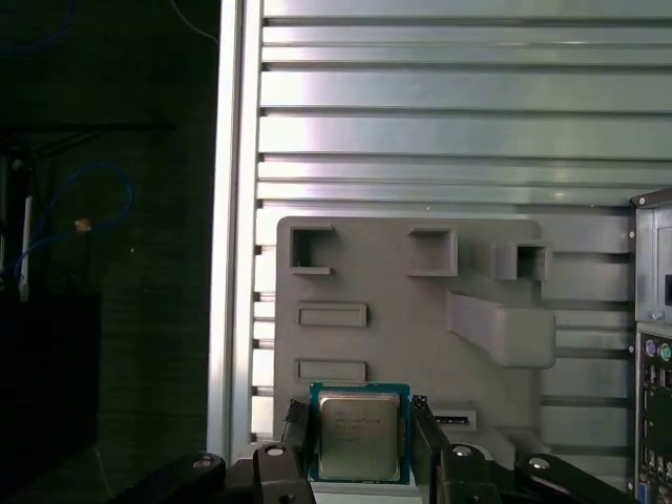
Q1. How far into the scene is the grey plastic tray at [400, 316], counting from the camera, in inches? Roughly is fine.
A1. That's 13 in.

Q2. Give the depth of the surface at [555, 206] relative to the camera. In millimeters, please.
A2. The surface at [555, 206] sits about 346 mm away.

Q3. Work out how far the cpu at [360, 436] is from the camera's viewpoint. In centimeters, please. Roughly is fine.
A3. Roughly 15 cm.

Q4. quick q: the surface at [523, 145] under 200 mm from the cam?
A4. no

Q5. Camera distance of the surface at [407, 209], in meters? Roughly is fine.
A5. Somewhere near 0.35 m.

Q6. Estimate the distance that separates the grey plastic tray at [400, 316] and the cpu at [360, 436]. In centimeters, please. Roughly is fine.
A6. Straight line: 20 cm.

